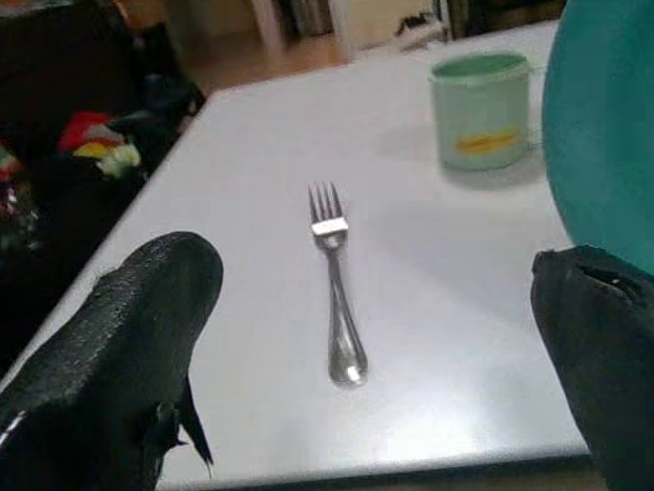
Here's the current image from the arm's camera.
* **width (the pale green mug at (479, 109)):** 0.08 m
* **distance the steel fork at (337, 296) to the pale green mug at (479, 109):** 0.19 m
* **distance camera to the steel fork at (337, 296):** 0.32 m
